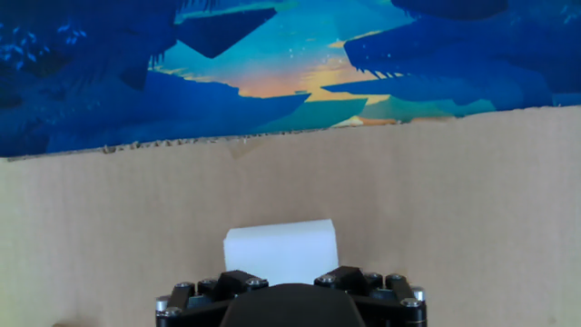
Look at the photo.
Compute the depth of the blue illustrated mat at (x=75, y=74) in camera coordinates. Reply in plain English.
Depth: 28 cm.

